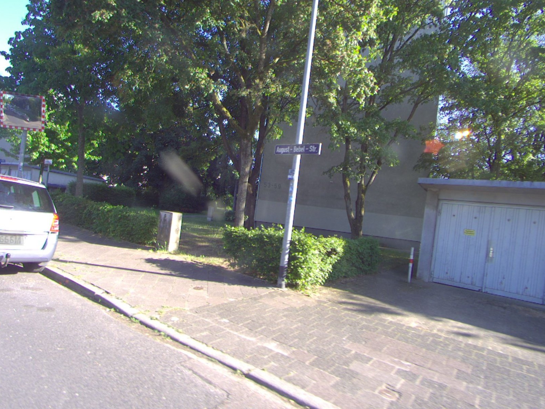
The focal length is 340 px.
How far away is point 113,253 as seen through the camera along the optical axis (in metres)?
8.15

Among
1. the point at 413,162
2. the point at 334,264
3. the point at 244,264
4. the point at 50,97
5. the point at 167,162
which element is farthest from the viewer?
the point at 167,162

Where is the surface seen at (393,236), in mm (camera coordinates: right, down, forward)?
(7599, 1933, 21474)

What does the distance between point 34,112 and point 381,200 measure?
1852cm

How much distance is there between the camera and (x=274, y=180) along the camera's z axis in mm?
21990

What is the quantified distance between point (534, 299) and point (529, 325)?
8.88 ft

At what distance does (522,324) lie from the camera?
6.32 m

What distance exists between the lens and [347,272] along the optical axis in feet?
27.9

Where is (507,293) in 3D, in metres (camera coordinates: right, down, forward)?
(5.93, 2.19, 8.76)

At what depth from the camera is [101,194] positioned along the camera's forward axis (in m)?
26.5

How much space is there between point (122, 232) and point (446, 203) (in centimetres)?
952

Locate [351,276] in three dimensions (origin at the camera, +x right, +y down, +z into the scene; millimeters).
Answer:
(2022, 1782, 8698)

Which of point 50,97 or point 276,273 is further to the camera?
point 50,97

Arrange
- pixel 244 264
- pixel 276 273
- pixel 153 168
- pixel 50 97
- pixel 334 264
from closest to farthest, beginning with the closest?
pixel 276 273 < pixel 244 264 < pixel 334 264 < pixel 50 97 < pixel 153 168

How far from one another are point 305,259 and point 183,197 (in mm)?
36084

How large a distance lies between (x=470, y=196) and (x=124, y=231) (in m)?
9.81

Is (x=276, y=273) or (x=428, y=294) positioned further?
(x=428, y=294)

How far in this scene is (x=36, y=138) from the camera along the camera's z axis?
19.8 meters

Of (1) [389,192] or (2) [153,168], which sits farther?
(2) [153,168]

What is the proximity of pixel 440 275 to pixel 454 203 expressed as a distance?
6.51 ft

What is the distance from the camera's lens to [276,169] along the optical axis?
72.2 feet

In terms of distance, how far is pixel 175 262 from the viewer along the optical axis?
7.81m

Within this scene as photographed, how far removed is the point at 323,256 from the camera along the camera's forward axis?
7.15 metres
